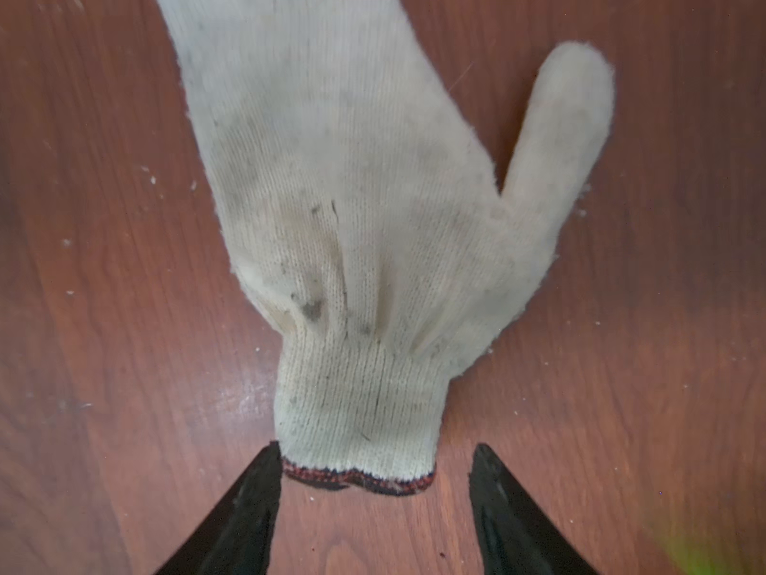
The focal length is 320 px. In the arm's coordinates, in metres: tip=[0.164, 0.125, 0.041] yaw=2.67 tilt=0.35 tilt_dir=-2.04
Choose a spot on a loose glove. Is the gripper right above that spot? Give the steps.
Loose glove: at (356, 224)
Where the gripper would land: (379, 431)
Error right in the image ≈ -0.008 m
Error up in the image ≈ 0.067 m
Image right, in the arm's axes = (cos(yaw), sin(yaw)) = (cos(2.67), sin(2.67)) = (-0.891, 0.454)
Image up, in the arm's axes = (-sin(yaw), cos(yaw)) = (-0.454, -0.891)
Move = error right × image right + error up × image up = -0.008 × (-0.891, 0.454) + 0.067 × (-0.454, -0.891) = (-0.023, -0.063) m
Goal = tip + move = (0.164, 0.125) + (-0.023, -0.063) = (0.141, 0.062) m
Distance to move = √((-0.023)² + (-0.063)²) = 0.067 m
Lined up (within 0.02 m)? 0.067 ≥ 0.02, so no
